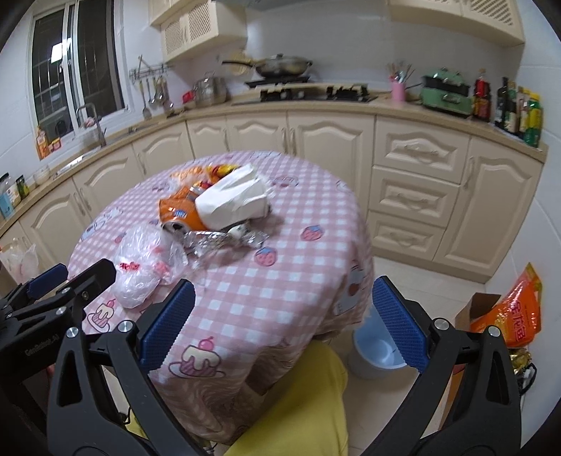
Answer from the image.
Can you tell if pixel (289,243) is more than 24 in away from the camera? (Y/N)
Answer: N
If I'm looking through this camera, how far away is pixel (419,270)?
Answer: Around 101.4 cm
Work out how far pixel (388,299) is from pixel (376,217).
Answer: Around 99.6 cm
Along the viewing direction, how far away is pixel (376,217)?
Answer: Around 99.9 cm
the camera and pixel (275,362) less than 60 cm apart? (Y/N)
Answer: Y
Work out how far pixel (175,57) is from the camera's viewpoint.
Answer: Around 131.0 cm
